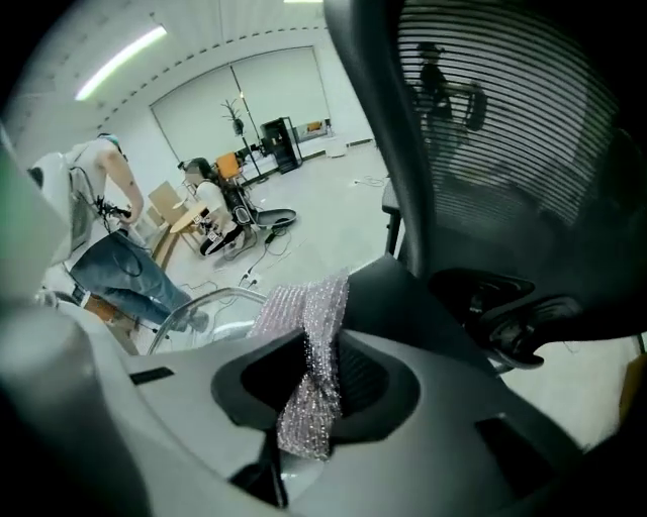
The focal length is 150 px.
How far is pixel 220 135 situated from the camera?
2187mm

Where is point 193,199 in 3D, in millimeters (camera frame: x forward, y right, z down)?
(2371, -2527, -1107)

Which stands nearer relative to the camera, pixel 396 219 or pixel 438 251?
pixel 438 251

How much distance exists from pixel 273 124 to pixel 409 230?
3.41 meters

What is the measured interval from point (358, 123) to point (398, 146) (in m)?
4.15

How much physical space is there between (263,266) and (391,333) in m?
1.32

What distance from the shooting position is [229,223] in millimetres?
1244

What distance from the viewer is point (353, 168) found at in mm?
2264

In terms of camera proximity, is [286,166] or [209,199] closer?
[209,199]

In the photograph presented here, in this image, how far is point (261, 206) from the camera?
2070mm

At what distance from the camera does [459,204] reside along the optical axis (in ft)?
0.27

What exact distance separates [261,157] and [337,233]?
9.067 ft

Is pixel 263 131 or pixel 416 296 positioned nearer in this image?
pixel 416 296

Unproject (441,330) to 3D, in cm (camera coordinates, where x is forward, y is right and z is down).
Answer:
(10.6, 10.5, 6.6)

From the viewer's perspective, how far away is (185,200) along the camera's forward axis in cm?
230.0

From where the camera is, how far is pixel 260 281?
1.20 meters

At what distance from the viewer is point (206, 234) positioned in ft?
3.58
